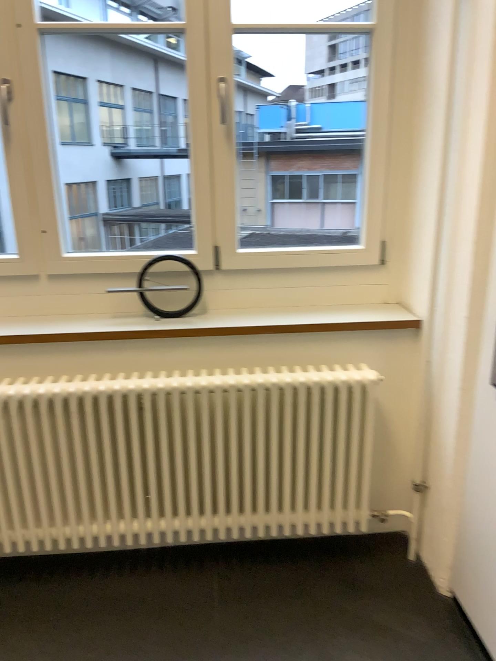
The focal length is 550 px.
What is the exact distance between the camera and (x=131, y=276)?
79.1 inches

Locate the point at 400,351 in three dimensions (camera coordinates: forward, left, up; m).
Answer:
(1.89, -0.53, -0.10)

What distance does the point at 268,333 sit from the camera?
1934mm

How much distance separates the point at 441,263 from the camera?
5.72 ft

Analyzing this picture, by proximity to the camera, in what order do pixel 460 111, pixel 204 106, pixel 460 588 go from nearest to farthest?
pixel 460 111 < pixel 460 588 < pixel 204 106

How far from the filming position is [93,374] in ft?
5.95

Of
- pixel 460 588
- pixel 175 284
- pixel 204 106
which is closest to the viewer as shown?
pixel 460 588

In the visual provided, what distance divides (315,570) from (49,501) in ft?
3.16

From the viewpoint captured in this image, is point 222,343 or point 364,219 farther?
point 364,219

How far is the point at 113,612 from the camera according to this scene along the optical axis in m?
1.80

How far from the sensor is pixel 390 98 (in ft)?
6.21

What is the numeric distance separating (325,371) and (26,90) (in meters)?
1.35

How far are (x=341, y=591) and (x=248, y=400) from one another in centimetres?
73

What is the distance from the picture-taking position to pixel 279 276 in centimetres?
205

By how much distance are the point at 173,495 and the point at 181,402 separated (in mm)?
352

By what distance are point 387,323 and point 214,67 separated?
103 cm

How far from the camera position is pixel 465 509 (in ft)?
5.41

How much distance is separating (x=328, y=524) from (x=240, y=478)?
36 cm

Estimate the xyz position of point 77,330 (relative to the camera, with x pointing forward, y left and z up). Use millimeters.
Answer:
(1858, 573, -25)

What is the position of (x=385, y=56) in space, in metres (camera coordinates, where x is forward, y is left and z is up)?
(1.87, -0.47, 0.91)

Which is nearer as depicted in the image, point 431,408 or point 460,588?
point 460,588

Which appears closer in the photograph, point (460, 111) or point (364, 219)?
point (460, 111)

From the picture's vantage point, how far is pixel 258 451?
1.85 m
